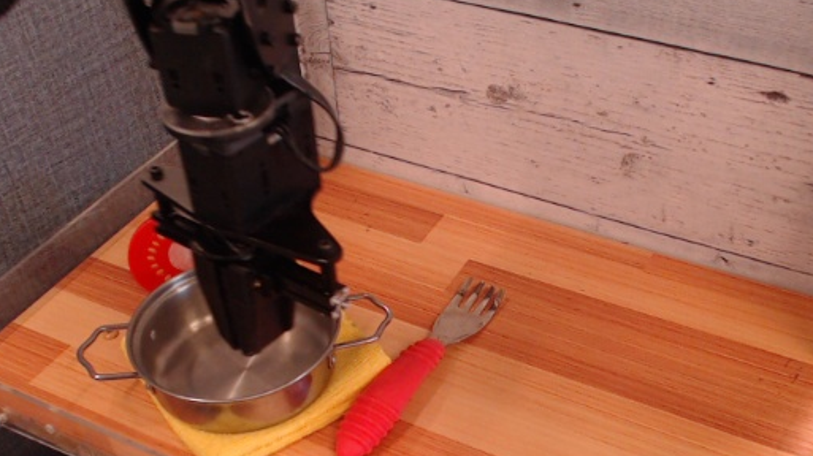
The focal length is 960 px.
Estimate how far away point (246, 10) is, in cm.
30.8
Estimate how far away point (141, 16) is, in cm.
32.3
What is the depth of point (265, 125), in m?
0.34
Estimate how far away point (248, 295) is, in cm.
38.1
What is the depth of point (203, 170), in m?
0.35
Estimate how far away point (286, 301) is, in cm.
41.0
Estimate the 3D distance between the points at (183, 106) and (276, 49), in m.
0.04
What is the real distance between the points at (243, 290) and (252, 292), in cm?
0.6
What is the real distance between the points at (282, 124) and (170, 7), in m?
0.06
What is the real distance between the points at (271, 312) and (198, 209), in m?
0.06
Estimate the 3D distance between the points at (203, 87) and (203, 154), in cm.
2.7
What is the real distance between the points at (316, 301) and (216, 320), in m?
0.06
